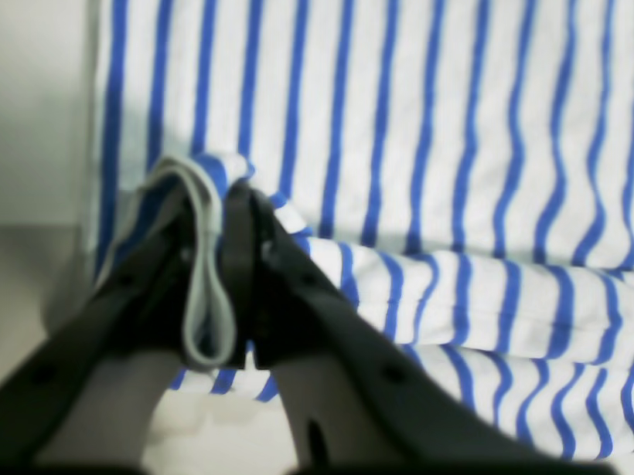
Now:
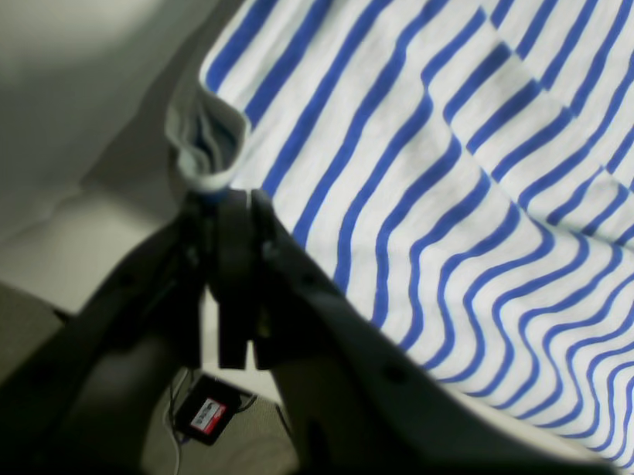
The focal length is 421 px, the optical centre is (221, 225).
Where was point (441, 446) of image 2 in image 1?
on the gripper
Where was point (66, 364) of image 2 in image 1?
on the gripper
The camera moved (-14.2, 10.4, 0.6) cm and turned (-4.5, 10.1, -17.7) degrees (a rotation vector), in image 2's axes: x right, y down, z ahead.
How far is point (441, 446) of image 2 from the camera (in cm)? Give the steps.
In image 1: it moves with the camera, so can't triangulate
Depth: about 5.2 cm
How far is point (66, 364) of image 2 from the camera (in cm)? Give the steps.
In image 1: it moves with the camera, so can't triangulate
Depth: about 6.4 cm
